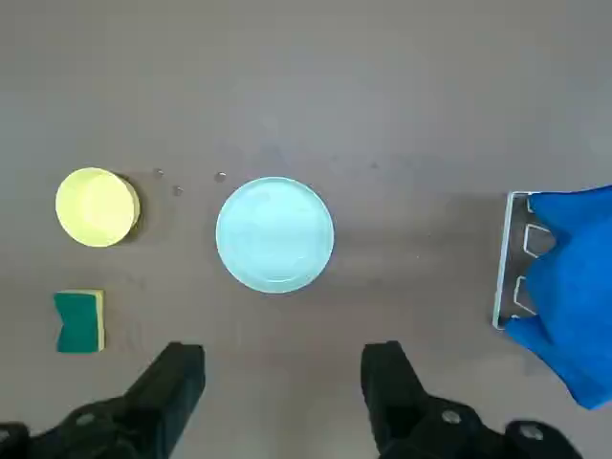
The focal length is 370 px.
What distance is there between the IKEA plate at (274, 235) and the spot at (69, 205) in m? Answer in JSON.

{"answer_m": 0.32}

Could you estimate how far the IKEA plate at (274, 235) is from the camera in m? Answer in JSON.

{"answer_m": 0.59}

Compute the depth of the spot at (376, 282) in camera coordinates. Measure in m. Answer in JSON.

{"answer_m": 0.61}

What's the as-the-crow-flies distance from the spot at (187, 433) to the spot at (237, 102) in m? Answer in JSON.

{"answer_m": 0.58}

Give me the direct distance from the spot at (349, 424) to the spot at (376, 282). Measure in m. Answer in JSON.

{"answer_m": 0.26}

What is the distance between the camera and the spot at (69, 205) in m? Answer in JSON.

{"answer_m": 0.56}

